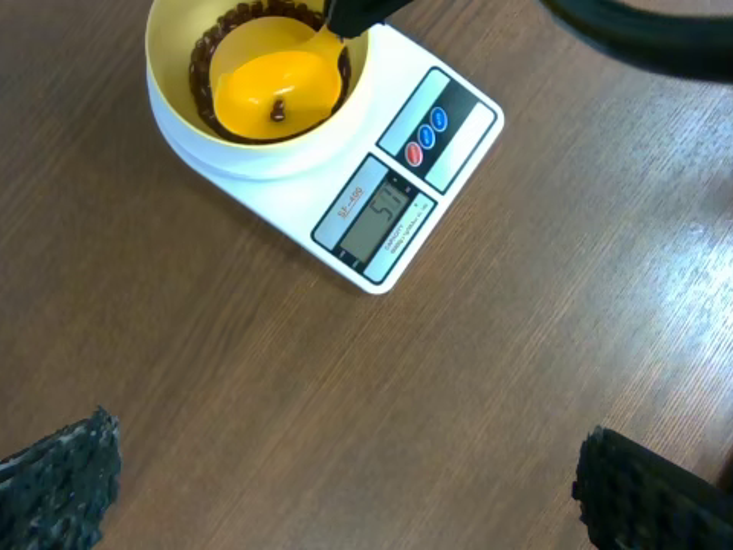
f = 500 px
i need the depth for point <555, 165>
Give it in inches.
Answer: approximately 13.6 inches
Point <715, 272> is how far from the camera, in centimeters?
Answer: approximately 34.2 centimeters
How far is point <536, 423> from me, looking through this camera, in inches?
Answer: approximately 12.9 inches
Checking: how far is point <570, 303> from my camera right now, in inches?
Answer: approximately 13.3 inches
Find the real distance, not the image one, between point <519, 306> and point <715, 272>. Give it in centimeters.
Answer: approximately 13.9 centimeters
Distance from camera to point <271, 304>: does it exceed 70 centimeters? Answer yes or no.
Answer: no
